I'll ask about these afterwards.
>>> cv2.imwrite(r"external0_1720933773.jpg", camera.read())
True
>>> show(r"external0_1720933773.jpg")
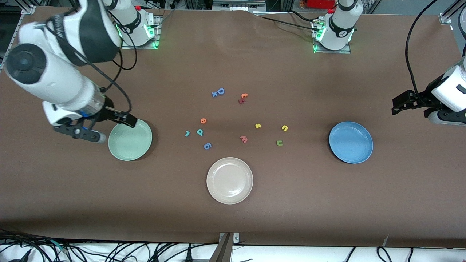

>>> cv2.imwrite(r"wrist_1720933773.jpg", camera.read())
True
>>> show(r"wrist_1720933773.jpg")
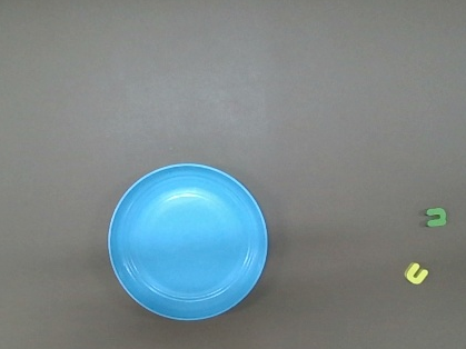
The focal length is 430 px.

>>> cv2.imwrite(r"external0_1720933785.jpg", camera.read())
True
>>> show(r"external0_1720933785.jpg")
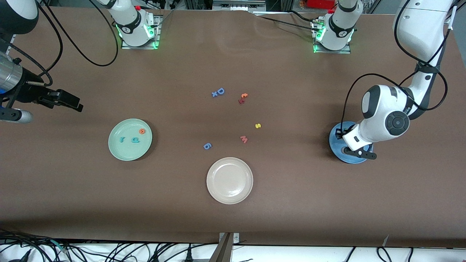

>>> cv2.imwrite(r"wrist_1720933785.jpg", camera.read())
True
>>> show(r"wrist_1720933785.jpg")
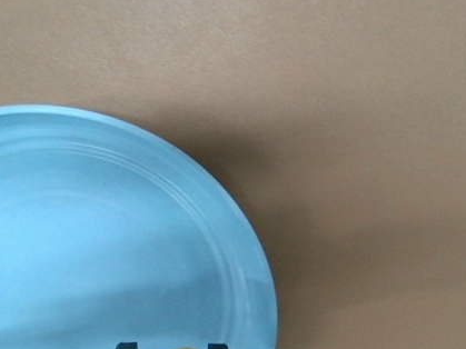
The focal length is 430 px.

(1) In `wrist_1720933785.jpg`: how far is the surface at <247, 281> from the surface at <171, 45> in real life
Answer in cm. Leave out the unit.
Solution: 11.0
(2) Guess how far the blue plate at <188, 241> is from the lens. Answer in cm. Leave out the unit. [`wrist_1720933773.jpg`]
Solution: 54.7
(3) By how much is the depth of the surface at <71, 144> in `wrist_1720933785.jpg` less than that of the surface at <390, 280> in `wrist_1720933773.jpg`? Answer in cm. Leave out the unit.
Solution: 38.9
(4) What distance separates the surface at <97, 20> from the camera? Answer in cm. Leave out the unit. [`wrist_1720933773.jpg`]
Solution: 53.8
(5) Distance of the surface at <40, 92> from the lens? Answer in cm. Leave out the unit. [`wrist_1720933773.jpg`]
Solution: 53.5
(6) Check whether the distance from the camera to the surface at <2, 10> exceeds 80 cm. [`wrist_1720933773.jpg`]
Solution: Nope.
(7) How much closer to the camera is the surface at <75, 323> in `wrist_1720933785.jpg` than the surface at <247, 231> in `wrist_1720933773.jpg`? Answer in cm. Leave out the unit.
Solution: 34.7
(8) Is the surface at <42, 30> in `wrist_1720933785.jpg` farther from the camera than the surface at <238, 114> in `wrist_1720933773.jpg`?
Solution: Nope.
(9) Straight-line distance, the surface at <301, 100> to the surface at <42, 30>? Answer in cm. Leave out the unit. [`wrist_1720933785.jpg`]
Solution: 11.6
